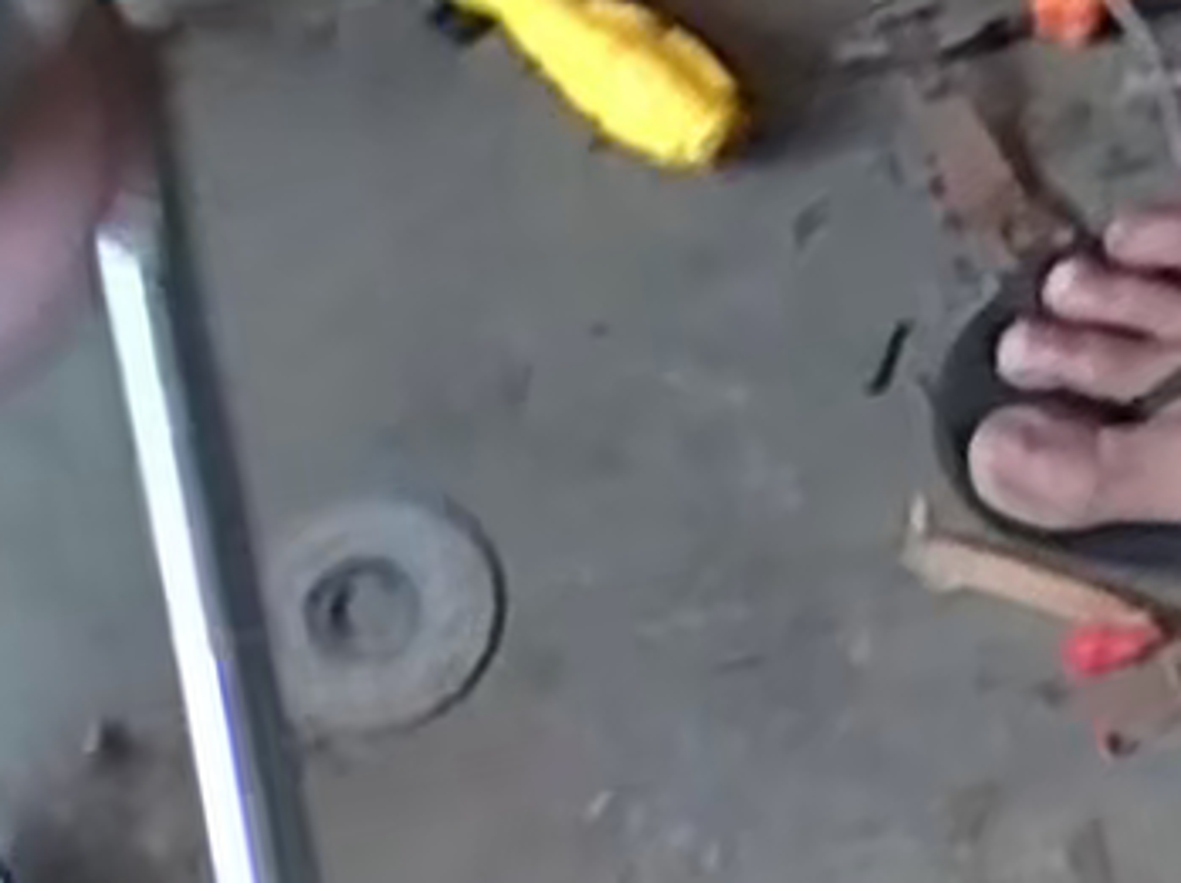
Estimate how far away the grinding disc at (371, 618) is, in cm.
69.5
